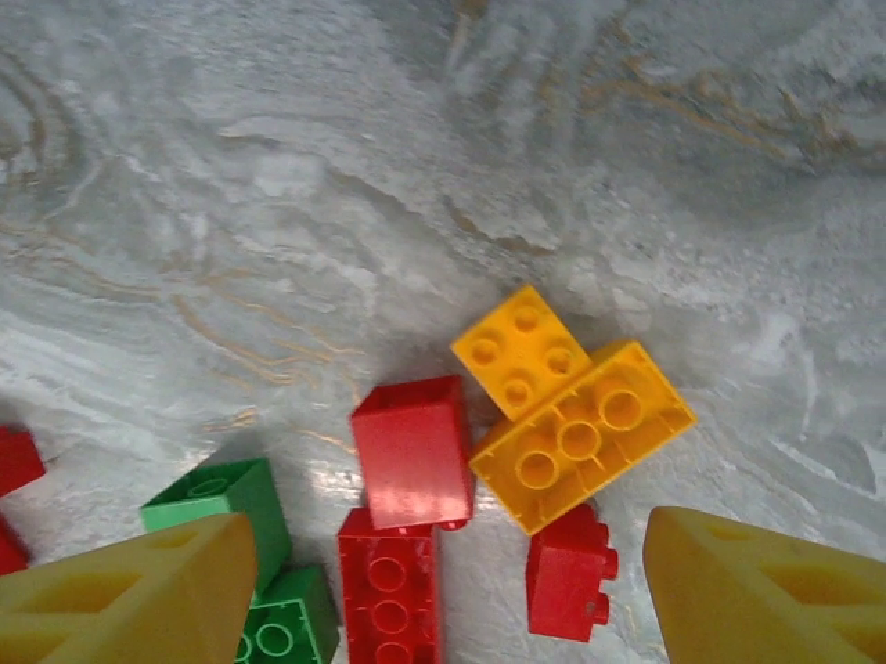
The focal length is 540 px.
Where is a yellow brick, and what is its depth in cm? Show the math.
Pixel: (521, 353)
Opposite edges: (481, 385), (560, 323)
Apparent size = √((560 - 481)² + (385 - 323)²) = 100 px
Actual size ≈ 3.0 cm
Depth = focal length × actual size / apparent size = 540 × 3.0 / 100 = 16.2 cm
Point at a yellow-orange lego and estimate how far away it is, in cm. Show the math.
Pixel: (543, 462)
Opposite edges: (499, 496), (662, 374)
Apparent size = √((662 - 499)² + (496 - 374)²) = 204 px
Actual size ≈ 6.2 cm
Depth = focal length × actual size / apparent size = 540 × 6.2 / 204 = 16.4 cm
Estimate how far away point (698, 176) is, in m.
0.170
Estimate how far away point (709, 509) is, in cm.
18.7
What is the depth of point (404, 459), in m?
0.162
